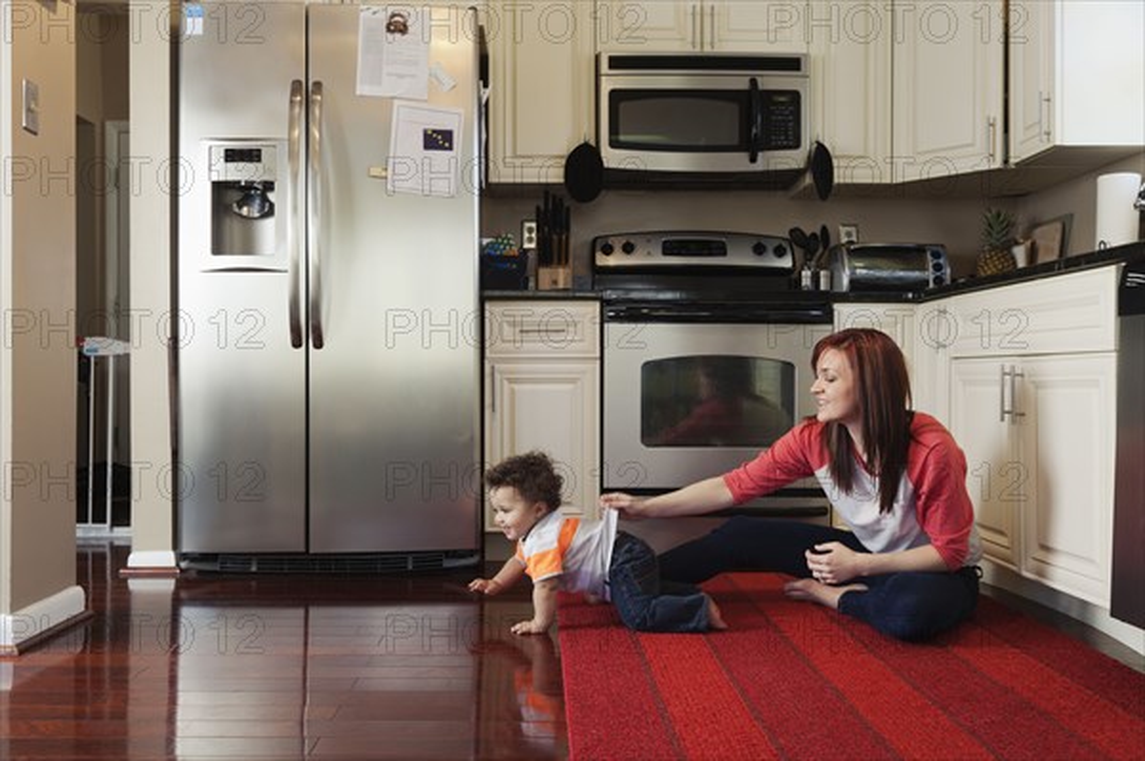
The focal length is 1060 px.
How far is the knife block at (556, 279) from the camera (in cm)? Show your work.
Edges: (536, 278), (571, 278)
Physical span ~ 11.8 cm
Span in the image = 571 - 536 = 35 px
Distance from the camera = focal length * physical span / span in the image = 1060 * 11.8 / 35 = 357.4 cm
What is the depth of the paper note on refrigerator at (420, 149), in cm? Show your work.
Edges: (424, 103), (424, 195)
Physical span ~ 27.9 cm
Span in the image = 195 - 103 = 92 px
Distance from the camera = focal length * physical span / span in the image = 1060 * 27.9 / 92 = 321.5 cm
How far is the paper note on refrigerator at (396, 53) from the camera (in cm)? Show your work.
Edges: (392, 6), (392, 98)
Physical span ~ 27.8 cm
Span in the image = 98 - 6 = 92 px
Distance from the camera = focal length * physical span / span in the image = 1060 * 27.8 / 92 = 320.3 cm
